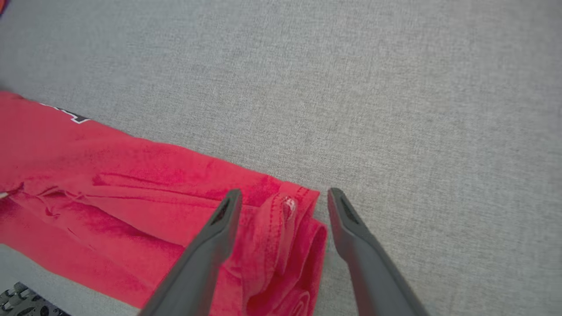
**what is distance of the spot at pixel (352, 178) to the camera
A rough figure will do. Don't use digits.**
Fourteen centimetres

**The spot at pixel (160, 73) vs the spot at pixel (422, 141): is the first one nearer the camera? (Y/N)**
N

**Is the spot at pixel (59, 194) further back in the scene than the spot at pixel (418, 256)? (Y/N)**
Y

**The spot at pixel (418, 256) is how far from the spot at pixel (160, 73)? A rough figure will do. Don't use digits.**
Twenty-three centimetres

**depth from camera for the spot at pixel (78, 242)
A rough figure will do. Don't use digits.**
Fifteen centimetres

**What's the z-distance of the spot at pixel (411, 24) from the camera? A rough figure will do. Don't use digits.**
Sixteen centimetres

